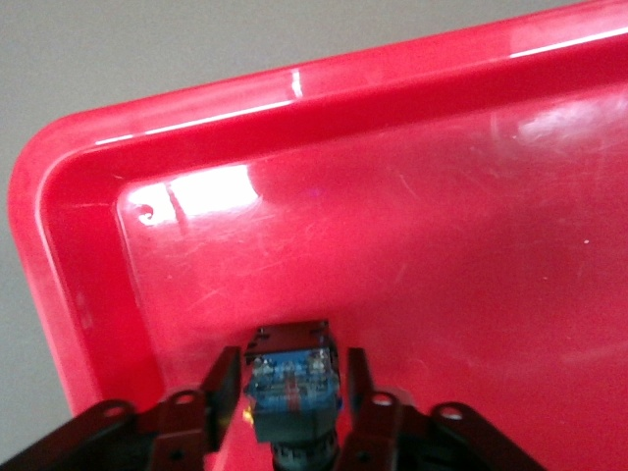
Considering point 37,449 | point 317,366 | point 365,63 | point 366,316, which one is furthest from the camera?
point 366,316

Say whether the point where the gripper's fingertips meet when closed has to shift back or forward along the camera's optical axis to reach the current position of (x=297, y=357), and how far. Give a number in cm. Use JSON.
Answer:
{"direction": "back", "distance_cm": 2.1}

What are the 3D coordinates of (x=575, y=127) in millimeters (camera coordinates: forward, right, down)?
(151, 104, -45)

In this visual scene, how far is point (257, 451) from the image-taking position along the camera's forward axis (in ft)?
0.594

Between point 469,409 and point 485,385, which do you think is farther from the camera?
point 485,385

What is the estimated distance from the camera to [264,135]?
14.2 centimetres

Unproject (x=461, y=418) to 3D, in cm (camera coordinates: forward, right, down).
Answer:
(10.5, 4.0, 5.0)

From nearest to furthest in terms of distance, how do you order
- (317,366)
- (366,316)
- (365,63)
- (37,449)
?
1. (37,449)
2. (365,63)
3. (317,366)
4. (366,316)

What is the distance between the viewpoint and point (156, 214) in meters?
0.163

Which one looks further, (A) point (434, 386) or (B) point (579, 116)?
(A) point (434, 386)

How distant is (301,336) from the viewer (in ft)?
0.510

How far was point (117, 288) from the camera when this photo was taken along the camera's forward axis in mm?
161

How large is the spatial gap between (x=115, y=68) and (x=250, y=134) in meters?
0.069

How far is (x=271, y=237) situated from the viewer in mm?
163

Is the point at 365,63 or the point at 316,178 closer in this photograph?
the point at 365,63

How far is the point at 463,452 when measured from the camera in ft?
0.310

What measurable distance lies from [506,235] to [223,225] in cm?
12.0

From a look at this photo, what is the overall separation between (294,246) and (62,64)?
0.122 m

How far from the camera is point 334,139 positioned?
15.5 cm

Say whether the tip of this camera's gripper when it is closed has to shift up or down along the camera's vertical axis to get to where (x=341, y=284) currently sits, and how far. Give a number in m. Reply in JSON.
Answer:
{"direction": "up", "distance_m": 0.043}

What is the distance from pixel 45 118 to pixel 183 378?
0.129 m

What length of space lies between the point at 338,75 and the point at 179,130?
56 mm

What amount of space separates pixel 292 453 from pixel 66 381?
0.298ft

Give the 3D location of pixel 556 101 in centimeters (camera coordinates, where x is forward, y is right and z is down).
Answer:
(15.0, 9.5, -5.5)

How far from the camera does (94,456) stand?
0.314ft

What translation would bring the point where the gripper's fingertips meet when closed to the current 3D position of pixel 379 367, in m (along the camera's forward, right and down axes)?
(0.008, 0.039, -0.004)

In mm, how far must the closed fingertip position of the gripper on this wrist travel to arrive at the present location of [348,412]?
32
